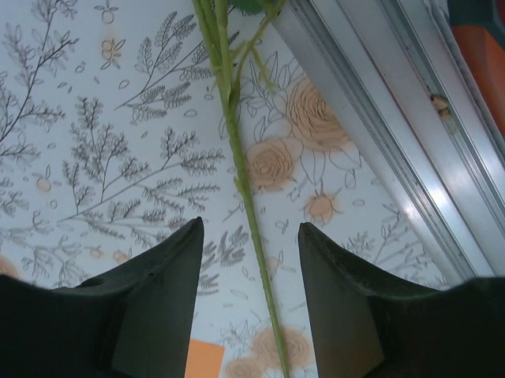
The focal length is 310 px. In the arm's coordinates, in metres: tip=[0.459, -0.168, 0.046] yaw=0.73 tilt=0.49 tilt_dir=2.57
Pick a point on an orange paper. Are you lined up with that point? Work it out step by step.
Orange paper: at (206, 356)
Spot straight below the gripper: (258, 200)
Offset right in the image ≈ -0.040 m
Offset up in the image ≈ -0.138 m
Image right, in the arm's axes = (cos(yaw), sin(yaw)) = (cos(0.73), sin(0.73)) = (0.745, 0.667)
Image up, in the arm's axes = (-sin(yaw), cos(yaw)) = (-0.667, 0.745)
Move = offset right × image right + offset up × image up = -0.040 × (0.745, 0.667) + (-0.138) × (-0.667, 0.745) = (0.062, -0.129) m
Target = tip + move = (0.459, -0.168) + (0.062, -0.129) = (0.521, -0.297) m
Length of the move = √(0.062² + (-0.129)²) = 0.143 m
Lined up (within 0.02 m)? 0.143 ≥ 0.02, so no
